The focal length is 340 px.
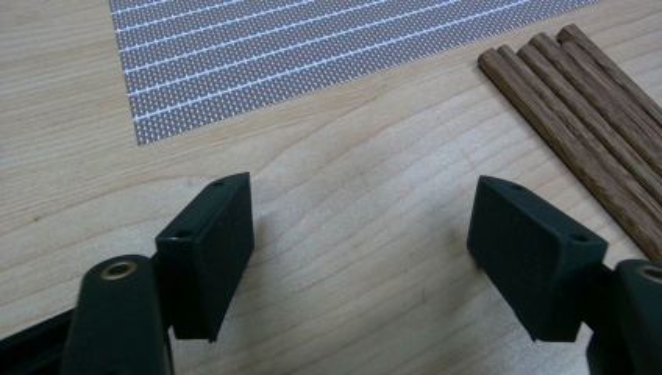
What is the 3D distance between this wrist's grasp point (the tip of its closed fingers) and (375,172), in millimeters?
14

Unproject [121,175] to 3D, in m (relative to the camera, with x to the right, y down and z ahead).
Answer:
(-0.071, -0.004, 0.114)

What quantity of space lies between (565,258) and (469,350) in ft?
0.142

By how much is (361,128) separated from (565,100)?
77 mm

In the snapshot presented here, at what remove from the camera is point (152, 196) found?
0.111m

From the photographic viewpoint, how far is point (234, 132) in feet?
0.401

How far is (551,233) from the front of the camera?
64 millimetres

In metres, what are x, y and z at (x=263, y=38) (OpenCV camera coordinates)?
(-0.029, -0.063, 0.143)

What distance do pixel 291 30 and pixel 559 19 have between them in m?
0.120

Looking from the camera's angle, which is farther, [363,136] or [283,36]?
[283,36]

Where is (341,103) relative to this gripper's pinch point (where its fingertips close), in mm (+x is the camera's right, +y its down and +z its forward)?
(-6, -39, 15)

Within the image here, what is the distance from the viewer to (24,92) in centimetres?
13.0

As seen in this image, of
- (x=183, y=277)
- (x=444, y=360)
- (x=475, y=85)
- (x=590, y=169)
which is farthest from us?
(x=475, y=85)

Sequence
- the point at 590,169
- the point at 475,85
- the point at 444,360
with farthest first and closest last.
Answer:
1. the point at 475,85
2. the point at 590,169
3. the point at 444,360

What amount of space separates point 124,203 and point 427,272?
0.098 metres

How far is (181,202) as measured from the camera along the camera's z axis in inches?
4.32

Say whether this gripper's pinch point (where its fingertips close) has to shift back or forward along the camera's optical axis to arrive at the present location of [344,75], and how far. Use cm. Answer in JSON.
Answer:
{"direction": "forward", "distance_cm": 2.1}

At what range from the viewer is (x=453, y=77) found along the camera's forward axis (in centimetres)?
13.5

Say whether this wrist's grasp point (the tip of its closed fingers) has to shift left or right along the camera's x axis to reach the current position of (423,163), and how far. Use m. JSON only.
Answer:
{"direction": "right", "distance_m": 0.022}

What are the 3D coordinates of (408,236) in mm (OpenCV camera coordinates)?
(24, 15, 105)

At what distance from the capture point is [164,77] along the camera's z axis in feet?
0.437

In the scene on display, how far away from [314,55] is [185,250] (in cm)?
10.3

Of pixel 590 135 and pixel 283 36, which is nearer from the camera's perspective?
pixel 590 135

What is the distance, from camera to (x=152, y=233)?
0.105m

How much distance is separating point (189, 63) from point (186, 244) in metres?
0.101

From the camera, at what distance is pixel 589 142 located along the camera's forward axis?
0.380ft

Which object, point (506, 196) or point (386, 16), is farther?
point (386, 16)
